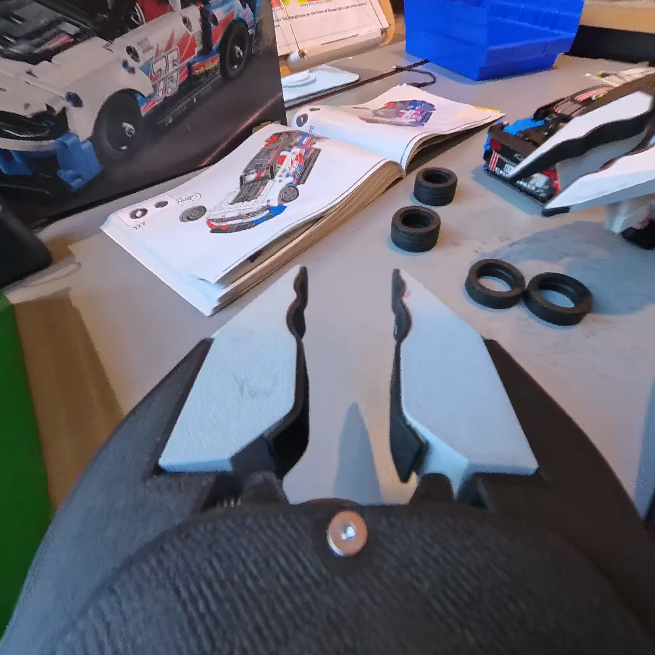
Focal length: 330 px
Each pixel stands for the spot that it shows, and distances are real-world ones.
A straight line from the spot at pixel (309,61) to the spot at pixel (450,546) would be 0.60 metres long.
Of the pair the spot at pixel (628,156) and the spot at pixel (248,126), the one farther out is the spot at pixel (248,126).
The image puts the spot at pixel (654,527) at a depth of 0.16 metres.
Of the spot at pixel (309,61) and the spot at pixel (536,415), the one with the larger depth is the spot at pixel (309,61).
